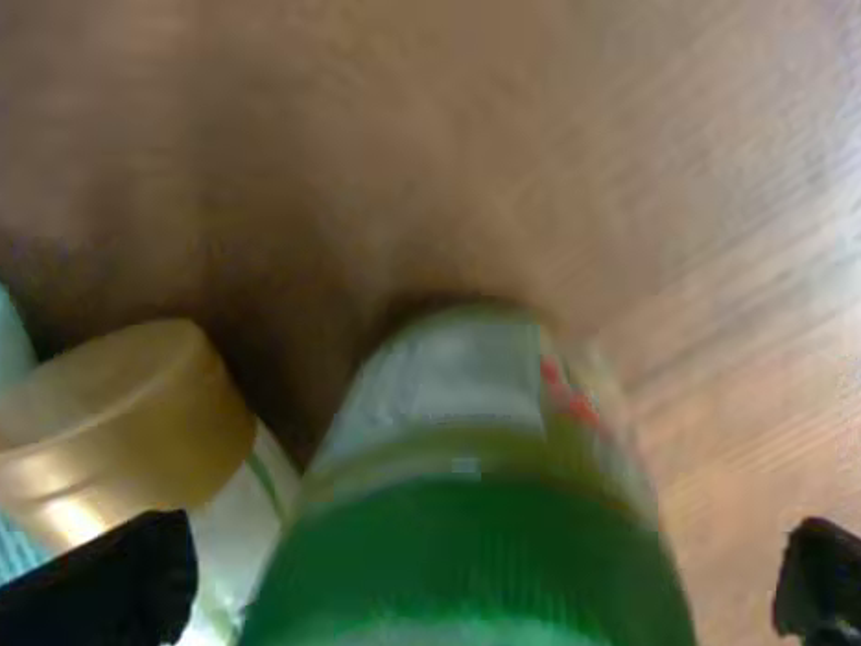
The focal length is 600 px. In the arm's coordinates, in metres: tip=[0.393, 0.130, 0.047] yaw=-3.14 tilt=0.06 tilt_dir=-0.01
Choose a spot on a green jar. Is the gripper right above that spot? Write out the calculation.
Green jar: at (472, 499)
Where the gripper would land: (489, 380)
Error right in the picture ≈ 0.000 m
Error up in the picture ≈ 0.016 m, ignoring height (the point only appears below the landing spot because of the viewpoint)
Picture right, in the arm's axes = (cos(yaw), sin(yaw)) = (cos(-3.14), sin(-3.14)) = (-1.000, -0.002)
Picture up, in the arm's axes = (-sin(yaw), cos(yaw)) = (0.002, -1.000)
Move = error right · picture right + error up · picture up = 0.000 · (-1.000, -0.002) + 0.016 · (0.002, -1.000) = (0.000, -0.016) m
Target = tip + move = (0.393, 0.130) + (0.000, -0.016) = (0.393, 0.114) m
Length of the move = √(0.000² + (-0.016)²) = 0.016 m
Lined up (within 0.02 m)? 0.016 < 0.02, so yes
